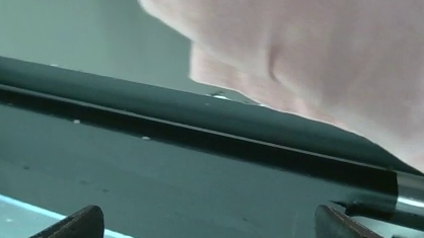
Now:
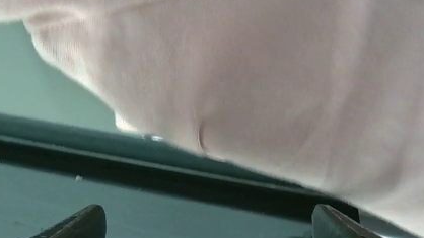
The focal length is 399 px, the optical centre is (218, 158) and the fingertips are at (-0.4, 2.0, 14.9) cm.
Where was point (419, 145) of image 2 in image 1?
out of view
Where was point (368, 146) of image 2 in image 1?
[410, 93]
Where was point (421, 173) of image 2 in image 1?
out of view
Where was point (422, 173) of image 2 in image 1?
out of view
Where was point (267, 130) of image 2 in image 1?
[323, 69]
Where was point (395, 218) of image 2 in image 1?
out of view
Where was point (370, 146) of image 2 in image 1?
[412, 93]
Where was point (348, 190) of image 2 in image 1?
[391, 140]
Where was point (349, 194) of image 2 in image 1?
[391, 145]
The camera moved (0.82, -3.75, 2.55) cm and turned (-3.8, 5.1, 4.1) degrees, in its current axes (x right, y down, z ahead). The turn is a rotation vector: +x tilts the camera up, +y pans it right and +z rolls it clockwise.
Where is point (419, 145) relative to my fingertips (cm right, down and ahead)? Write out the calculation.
In image 1: out of view, so can't triangulate
Estimated depth ≈ 13.6 cm
Right of the camera = (x - centre x) * depth / focal length = (419 - 218) * 13.6 / 399 = 6.9 cm
Down from the camera = (y - centre y) * depth / focal length = (145 - 158) * 13.6 / 399 = -0.4 cm
From the fingertips = (right, down, depth) - fingertips = (6.9, -0.4, 13.6) - (-0.4, 2.0, 14.9) = (7.3, -2.4, -1.3) cm
Between the fingers? no
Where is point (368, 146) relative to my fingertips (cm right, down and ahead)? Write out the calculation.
In image 1: (410, 93)
Lens distortion: small
With the camera's turn undone = (410, 93) rotated by (3.8, -5.1, -4.1) degrees = (364, 56)
Shift in y = 56 - 146 = -90 px
Pixels from centre = 56 - 158 = -102 px
Depth = (focal length * move down - pixels from centre * move ahead) / shift = (399 * (-3.75) - (-102) * 2.55) / (-90) = (-1496.25 - (-260.1)) / (-90) = -1236.15 / (-90) = 13.7 cm
Right of the camera = (x - centre x) * depth / focal length = (368 - 218) * 13.7 / 399 = 5.2 cm
Down from the camera = (y - centre y) * depth / focal length = (146 - 158) * 13.7 / 399 = -0.4 cm
From the fingertips = (right, down, depth) - fingertips = (5.2, -0.4, 13.7) - (-0.4, 2.0, 14.9) = (5.6, -2.4, -1.2) cm
Between the fingers? no
